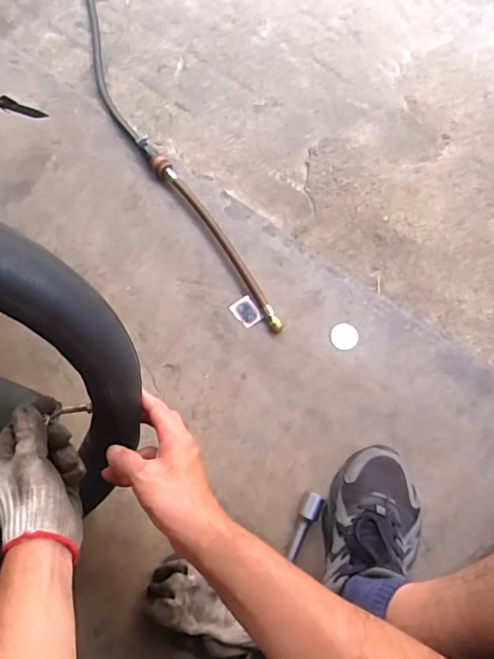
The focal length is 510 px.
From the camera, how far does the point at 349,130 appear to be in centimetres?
92.7

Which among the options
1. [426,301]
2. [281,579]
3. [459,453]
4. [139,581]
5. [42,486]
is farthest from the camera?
[426,301]

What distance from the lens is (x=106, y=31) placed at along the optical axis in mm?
968

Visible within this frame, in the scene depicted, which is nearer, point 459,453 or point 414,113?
point 459,453

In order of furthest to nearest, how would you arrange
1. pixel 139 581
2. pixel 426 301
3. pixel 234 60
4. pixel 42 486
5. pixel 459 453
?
pixel 234 60, pixel 426 301, pixel 459 453, pixel 139 581, pixel 42 486

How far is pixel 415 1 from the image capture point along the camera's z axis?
1189 mm

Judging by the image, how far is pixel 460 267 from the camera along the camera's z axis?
32.54 inches

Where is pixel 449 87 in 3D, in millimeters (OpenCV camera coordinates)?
(403, -484, 1054)

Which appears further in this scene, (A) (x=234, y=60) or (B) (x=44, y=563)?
(A) (x=234, y=60)

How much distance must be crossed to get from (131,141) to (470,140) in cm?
62.8

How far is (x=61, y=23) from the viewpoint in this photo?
3.172 ft

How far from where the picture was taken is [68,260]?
77.0 cm

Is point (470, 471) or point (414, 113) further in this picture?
point (414, 113)

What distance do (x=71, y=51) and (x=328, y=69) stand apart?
0.486m

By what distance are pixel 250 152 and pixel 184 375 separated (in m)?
0.410

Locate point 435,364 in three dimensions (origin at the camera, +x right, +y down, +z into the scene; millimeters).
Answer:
(259, 48, 722)

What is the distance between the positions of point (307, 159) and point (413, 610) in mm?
688

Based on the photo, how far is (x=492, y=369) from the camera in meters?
0.736

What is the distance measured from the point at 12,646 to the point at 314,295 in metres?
0.557

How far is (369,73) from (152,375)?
29.37 inches

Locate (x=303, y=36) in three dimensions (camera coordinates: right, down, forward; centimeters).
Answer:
(11.0, -58.7, 103.8)

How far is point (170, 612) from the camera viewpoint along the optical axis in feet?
1.832

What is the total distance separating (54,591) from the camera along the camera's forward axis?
380 mm
